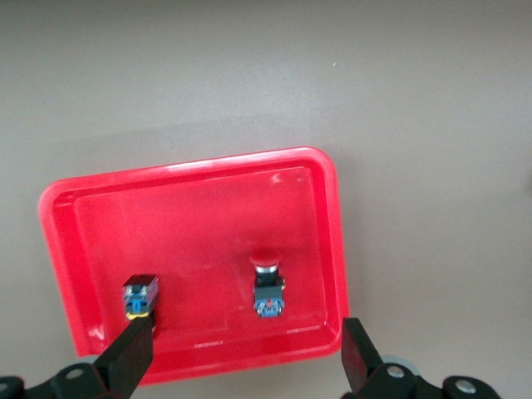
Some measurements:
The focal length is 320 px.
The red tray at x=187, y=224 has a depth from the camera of 0.392 m.
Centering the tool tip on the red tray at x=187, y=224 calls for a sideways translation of 0.089 m to the left.
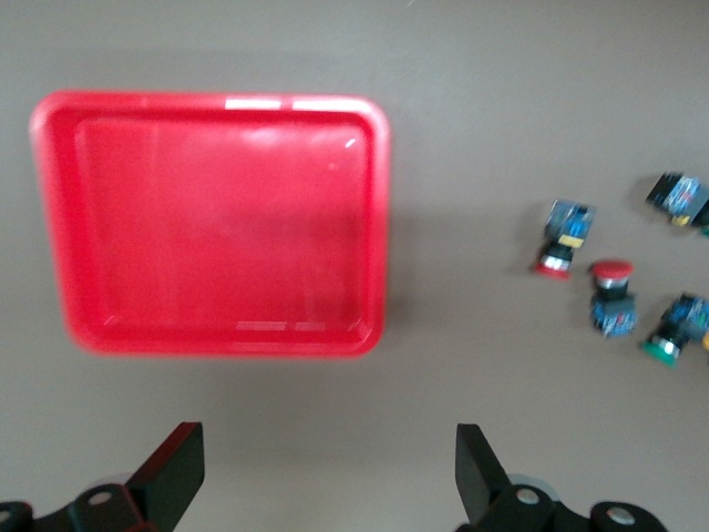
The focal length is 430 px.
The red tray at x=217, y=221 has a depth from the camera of 0.449 m.
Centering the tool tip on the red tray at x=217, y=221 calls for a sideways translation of 0.137 m to the left.
